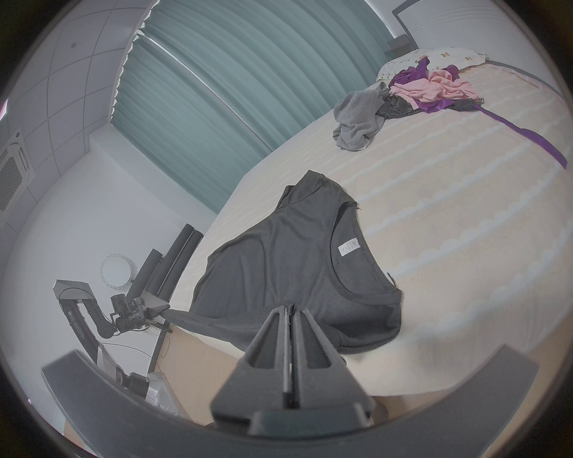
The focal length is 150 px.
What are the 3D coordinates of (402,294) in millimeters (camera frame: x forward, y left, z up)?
(138, -128, -71)

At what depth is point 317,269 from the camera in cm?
23.0

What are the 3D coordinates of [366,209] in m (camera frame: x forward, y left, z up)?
(0.245, -0.136, 0.033)

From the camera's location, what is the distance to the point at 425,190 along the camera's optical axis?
0.597 ft

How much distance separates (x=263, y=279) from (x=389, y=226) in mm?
246

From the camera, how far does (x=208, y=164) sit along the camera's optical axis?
6.493 ft

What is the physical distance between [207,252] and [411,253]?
2.699 feet

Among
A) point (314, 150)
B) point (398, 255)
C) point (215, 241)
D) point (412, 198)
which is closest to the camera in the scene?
point (398, 255)

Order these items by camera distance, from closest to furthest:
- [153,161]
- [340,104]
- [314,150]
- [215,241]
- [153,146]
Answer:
[340,104] → [314,150] → [215,241] → [153,146] → [153,161]

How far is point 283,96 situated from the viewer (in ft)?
4.022

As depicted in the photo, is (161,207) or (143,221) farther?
(161,207)

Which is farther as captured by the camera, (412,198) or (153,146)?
(153,146)

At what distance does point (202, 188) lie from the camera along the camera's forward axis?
234.6cm

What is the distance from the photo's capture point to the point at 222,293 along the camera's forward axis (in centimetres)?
37.8

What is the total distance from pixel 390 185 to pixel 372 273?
0.165 m

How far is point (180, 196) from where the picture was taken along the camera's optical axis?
217.6cm

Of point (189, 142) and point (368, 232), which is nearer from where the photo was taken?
point (368, 232)

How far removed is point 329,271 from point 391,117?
0.503 m

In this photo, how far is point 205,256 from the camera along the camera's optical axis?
73.2 centimetres

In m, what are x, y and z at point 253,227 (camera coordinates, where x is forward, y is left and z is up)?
(0.497, 0.105, 0.004)

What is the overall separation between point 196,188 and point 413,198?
282.3 centimetres

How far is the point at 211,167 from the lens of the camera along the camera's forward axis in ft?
6.586

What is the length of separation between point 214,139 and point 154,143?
3.346 ft
